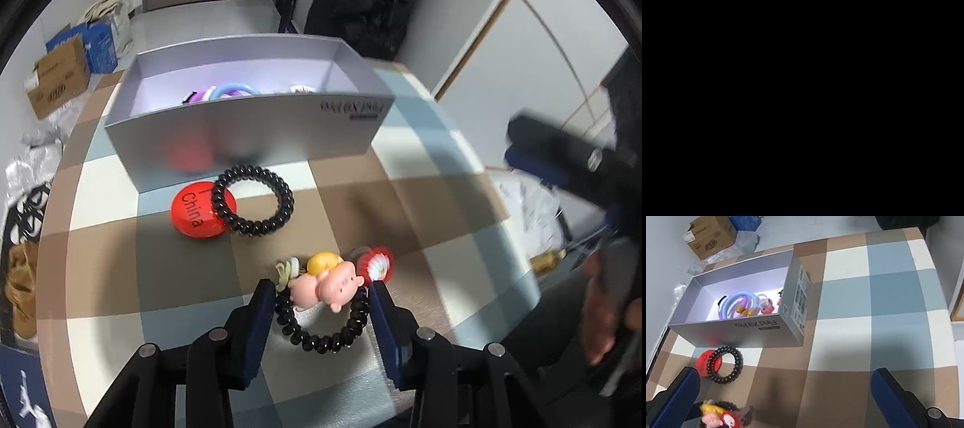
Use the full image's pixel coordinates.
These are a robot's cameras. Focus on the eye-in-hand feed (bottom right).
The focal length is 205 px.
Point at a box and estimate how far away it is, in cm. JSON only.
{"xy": [744, 326], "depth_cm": 21.2}
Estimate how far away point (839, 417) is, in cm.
16.4
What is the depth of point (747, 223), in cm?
135.6
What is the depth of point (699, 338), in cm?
27.0
